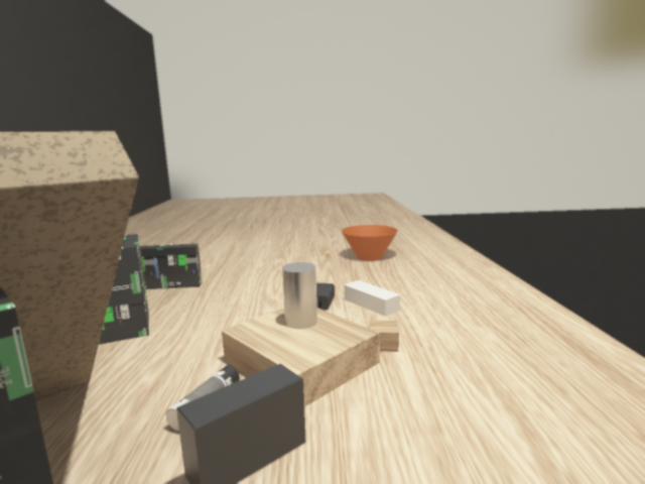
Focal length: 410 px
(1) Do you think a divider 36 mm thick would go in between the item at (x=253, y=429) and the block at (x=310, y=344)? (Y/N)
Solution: N
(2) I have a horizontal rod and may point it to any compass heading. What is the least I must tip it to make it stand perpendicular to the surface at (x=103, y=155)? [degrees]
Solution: 47°
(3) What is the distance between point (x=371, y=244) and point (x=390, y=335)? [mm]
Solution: 292 mm
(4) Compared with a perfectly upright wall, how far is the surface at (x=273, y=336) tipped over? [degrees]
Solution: 90°
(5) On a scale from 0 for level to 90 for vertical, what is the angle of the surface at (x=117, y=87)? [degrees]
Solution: 90°
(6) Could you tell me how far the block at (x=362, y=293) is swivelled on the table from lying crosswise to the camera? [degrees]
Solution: 51°
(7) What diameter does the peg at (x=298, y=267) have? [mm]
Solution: 32 mm
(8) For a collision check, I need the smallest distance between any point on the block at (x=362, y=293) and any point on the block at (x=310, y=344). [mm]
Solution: 86 mm
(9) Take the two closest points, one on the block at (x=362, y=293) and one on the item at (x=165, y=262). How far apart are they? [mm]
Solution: 217 mm
